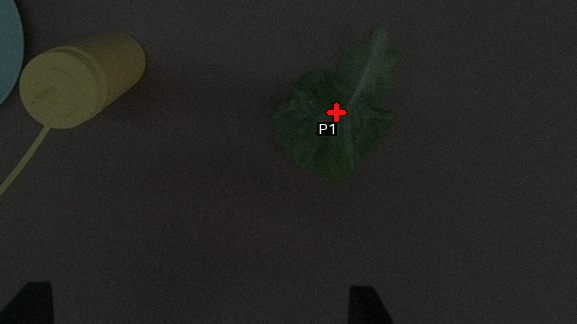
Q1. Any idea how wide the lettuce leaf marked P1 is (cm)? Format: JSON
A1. {"result_cm": 10.4}

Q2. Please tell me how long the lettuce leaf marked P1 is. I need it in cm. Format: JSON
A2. {"result_cm": 15.7}

